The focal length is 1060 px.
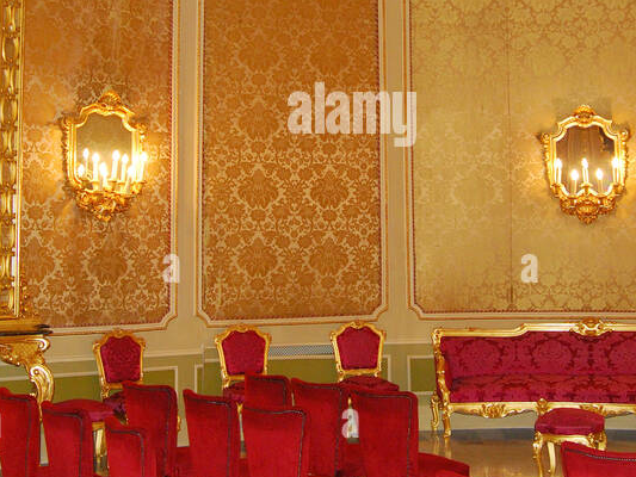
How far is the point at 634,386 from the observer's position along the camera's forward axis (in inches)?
335

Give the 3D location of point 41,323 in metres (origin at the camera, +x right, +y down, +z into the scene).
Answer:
(-1.98, 0.60, 7.72)

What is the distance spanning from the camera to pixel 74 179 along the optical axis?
321 inches

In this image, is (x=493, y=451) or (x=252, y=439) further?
(x=493, y=451)

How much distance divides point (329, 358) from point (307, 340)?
246 mm

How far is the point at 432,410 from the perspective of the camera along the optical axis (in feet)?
28.9

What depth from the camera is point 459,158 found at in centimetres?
951

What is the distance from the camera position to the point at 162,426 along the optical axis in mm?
5285

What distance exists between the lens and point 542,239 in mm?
9460

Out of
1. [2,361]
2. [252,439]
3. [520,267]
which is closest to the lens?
[252,439]

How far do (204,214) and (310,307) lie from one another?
48.3 inches

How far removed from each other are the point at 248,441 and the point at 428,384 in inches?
181

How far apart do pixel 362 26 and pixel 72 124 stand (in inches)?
110

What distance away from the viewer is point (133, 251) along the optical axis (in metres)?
8.54

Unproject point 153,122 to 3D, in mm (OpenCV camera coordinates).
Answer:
(-1337, -951, 8637)

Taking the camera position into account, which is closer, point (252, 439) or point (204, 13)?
point (252, 439)

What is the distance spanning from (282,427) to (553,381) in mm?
4423

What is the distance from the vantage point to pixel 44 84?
809 centimetres

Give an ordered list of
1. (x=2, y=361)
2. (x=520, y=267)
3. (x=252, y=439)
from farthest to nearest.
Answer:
(x=520, y=267) > (x=2, y=361) > (x=252, y=439)

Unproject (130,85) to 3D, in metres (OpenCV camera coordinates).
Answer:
(-1.50, -1.24, 8.53)

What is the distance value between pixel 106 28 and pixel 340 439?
4.20m

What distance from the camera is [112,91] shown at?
837 centimetres
